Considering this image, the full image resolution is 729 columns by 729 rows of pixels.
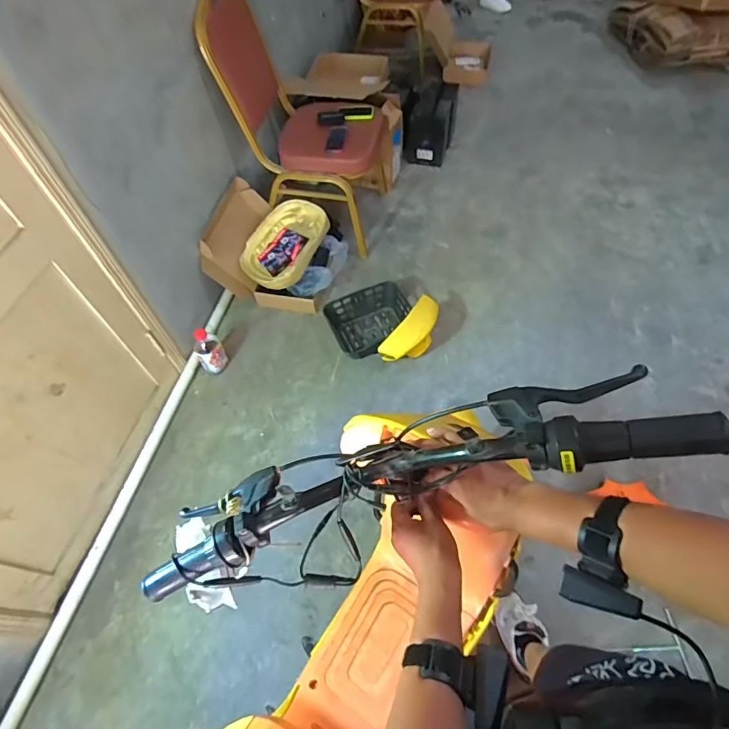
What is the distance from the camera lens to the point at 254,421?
1.59 m

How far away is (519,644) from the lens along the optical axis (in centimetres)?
111.6

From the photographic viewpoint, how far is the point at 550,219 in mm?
2108

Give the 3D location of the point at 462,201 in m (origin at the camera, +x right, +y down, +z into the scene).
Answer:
(0.455, -0.759, 2.110)

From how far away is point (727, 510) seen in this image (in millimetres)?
1369

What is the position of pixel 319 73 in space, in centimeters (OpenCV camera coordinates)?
(-22.7, -147.5, 228.9)

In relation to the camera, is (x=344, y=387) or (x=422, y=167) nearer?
(x=344, y=387)

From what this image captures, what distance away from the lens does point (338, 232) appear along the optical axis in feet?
6.60

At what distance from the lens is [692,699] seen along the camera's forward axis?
380 mm

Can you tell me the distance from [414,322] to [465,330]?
0.24 metres

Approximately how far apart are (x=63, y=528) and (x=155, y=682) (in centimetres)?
47.8

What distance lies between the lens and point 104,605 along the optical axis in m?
1.27

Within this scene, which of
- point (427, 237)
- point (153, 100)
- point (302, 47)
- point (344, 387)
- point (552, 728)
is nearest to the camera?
point (552, 728)

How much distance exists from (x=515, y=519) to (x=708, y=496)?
1.29 m

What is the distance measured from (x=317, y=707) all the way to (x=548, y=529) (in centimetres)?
74.4

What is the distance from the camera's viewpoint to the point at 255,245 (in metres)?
1.84

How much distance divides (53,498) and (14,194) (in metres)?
0.76

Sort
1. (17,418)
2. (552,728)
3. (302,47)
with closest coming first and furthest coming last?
(552,728) < (17,418) < (302,47)

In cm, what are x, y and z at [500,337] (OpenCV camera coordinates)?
(52.7, -10.6, 175.9)

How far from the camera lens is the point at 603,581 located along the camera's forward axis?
428 mm

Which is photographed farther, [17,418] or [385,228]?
[385,228]

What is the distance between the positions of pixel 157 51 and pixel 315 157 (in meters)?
0.57

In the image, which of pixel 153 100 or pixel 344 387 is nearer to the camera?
pixel 153 100
